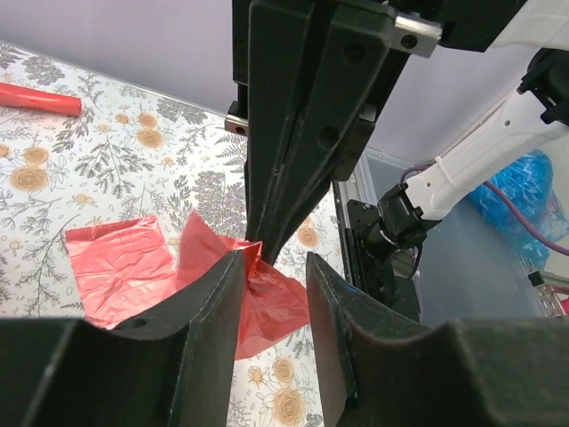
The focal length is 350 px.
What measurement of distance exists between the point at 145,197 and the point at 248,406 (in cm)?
30.8

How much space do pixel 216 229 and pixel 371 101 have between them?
38.3 cm

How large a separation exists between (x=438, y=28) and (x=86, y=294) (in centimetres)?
41.7

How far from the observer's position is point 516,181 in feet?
2.502

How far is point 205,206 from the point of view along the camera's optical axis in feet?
1.750

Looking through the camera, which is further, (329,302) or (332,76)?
(332,76)

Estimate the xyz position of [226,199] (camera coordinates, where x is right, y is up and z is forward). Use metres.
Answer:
(-0.082, 0.027, 0.558)

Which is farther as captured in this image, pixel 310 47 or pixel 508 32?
pixel 508 32

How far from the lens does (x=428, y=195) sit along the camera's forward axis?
0.491 metres

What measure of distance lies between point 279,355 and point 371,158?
0.521m

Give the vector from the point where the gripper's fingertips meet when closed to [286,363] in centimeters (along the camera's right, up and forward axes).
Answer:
(1.3, -17.1, 29.9)

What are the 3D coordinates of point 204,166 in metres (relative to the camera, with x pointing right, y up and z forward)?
(-0.120, 0.083, 0.578)

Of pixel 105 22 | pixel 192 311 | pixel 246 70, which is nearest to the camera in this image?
pixel 192 311

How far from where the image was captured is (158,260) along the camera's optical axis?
0.453 m

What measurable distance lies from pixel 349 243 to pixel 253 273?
47.3cm

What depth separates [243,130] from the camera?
20.4 centimetres

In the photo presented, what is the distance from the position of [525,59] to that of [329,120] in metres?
0.715

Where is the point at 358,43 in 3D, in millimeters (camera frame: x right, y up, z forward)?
(28, 60, 120)

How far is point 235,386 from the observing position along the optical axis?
407 mm

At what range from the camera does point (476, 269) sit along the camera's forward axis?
73.8 cm

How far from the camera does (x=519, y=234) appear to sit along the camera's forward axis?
0.795m

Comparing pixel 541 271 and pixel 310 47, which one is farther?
pixel 541 271

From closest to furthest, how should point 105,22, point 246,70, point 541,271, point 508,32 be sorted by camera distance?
point 246,70 < point 508,32 < point 105,22 < point 541,271

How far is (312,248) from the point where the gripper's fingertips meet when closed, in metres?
0.432

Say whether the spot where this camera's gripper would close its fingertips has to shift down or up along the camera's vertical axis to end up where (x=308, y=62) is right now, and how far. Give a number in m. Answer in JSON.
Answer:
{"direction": "up", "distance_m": 0.076}

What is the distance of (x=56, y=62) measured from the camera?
1.867 feet

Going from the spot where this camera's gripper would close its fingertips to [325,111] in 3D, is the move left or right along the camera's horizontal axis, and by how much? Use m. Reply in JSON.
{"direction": "right", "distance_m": 0.020}
